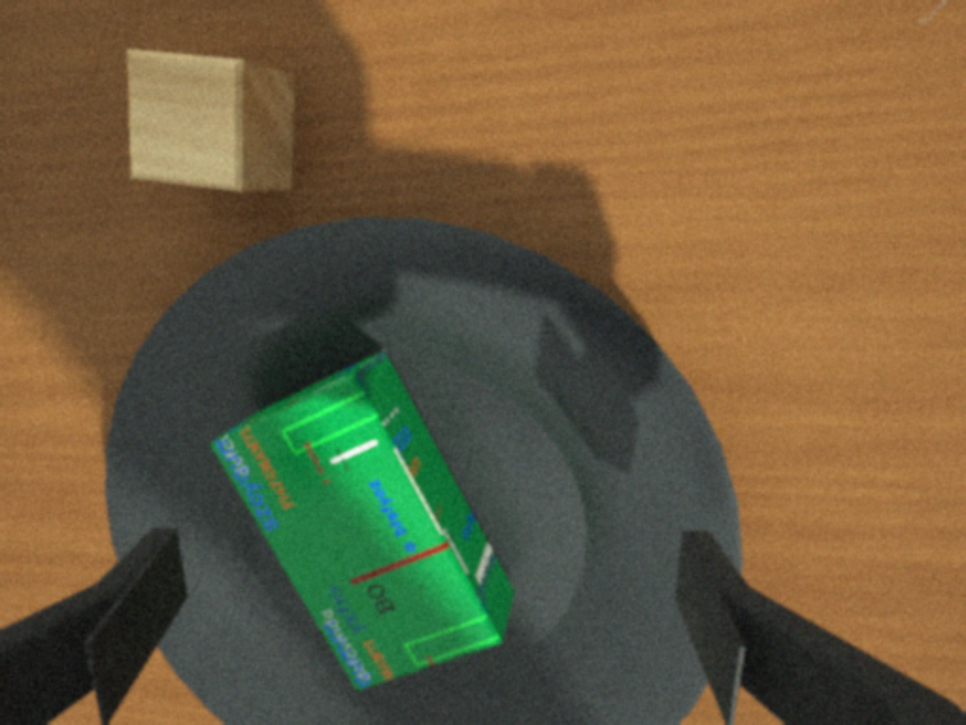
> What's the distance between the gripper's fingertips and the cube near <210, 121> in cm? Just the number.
10.1
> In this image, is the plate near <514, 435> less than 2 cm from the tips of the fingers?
No
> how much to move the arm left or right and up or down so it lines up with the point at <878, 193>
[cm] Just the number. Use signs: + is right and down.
+9.4, -7.0
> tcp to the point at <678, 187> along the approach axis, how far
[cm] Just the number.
3.9
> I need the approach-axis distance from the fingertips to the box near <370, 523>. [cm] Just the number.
1.8
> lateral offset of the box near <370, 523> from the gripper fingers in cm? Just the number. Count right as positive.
-1.5
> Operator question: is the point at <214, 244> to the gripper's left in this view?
Yes
